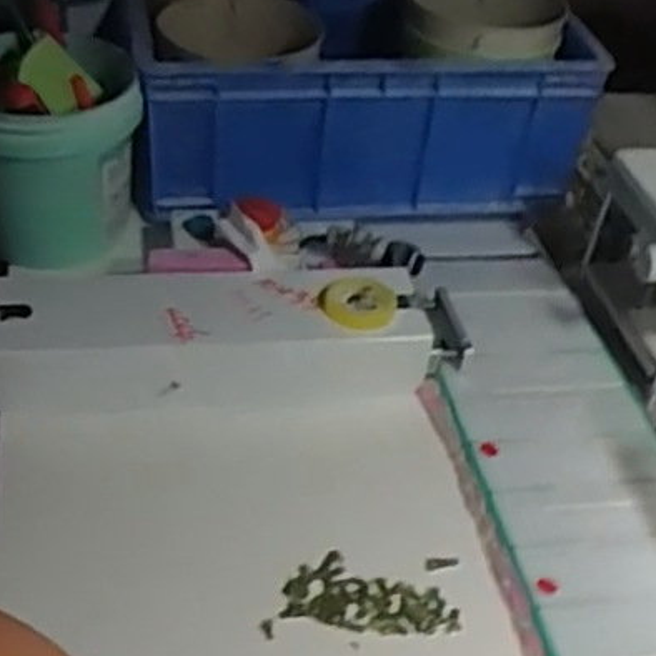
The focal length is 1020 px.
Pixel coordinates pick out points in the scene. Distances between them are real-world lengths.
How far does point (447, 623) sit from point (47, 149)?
355mm

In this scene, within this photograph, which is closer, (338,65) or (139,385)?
(139,385)

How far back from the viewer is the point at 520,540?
1.736 ft

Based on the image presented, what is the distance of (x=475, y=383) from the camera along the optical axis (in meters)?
0.618

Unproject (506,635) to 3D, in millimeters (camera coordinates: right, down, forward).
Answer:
(87, 148, 486)

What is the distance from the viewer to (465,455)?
57.5 cm

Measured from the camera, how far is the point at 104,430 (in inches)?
22.20

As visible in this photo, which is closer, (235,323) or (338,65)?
(235,323)

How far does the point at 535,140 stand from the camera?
2.499ft

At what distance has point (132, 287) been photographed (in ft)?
1.958

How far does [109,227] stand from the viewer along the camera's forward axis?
0.679m

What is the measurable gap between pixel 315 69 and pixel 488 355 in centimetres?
21.3

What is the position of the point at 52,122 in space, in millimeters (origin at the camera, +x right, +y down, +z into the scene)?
(-160, -119, 594)

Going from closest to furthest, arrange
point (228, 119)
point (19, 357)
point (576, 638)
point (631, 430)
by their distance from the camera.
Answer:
point (576, 638) → point (19, 357) → point (631, 430) → point (228, 119)

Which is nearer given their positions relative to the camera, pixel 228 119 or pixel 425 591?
pixel 425 591

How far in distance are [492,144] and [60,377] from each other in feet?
1.218

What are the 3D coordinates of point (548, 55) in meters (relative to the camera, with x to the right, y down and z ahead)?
(0.156, -0.192, 0.733)

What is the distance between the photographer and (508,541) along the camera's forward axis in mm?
527

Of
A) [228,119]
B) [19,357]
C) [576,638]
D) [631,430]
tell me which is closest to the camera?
[576,638]

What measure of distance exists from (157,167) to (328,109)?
0.403ft

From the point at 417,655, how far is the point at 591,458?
16.7 cm

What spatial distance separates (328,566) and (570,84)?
0.400 m

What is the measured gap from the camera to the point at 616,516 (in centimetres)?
54.7
